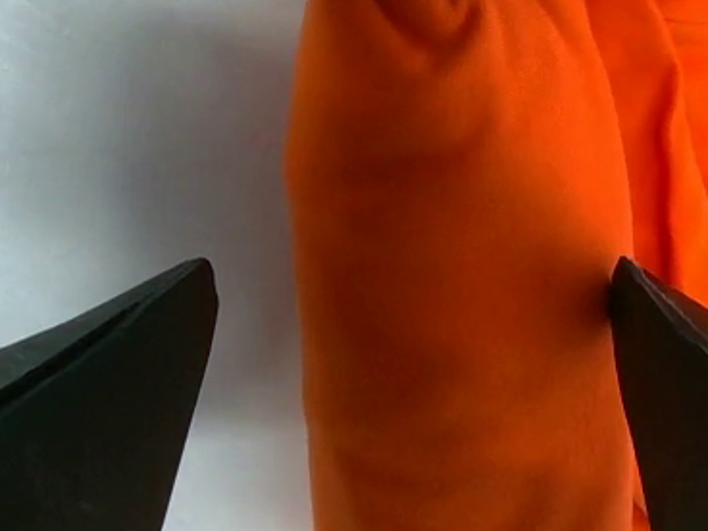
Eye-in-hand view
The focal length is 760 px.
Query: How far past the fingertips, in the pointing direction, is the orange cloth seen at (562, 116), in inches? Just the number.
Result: 0.9
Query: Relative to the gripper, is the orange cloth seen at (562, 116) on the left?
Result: no
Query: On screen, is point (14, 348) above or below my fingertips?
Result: below
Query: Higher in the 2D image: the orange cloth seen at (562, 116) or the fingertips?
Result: the orange cloth seen at (562, 116)
